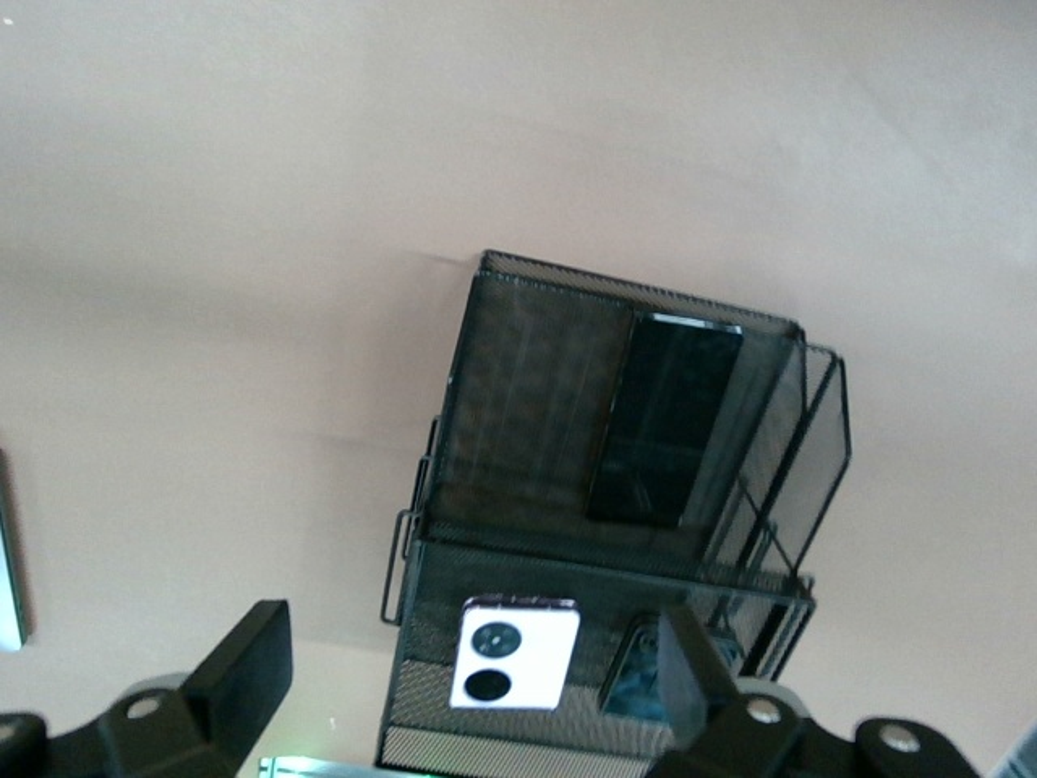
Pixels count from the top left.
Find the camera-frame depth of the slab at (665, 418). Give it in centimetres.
Approximately 46.6 cm.
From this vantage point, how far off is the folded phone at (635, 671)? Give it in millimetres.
Somewhere near 423 mm.
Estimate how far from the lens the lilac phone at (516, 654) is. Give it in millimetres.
That's 395 mm.
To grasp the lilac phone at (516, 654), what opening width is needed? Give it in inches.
2.8 in or so.
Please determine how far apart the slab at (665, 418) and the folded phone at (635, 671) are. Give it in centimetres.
Roughly 17.7 cm in a straight line.
